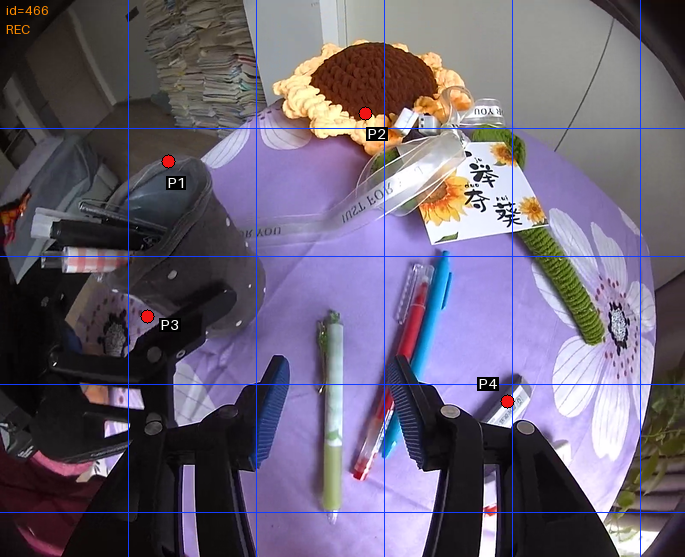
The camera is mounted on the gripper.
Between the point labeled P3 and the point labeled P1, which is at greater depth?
point labeled P3
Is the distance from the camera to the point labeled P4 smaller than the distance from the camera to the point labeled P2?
Yes
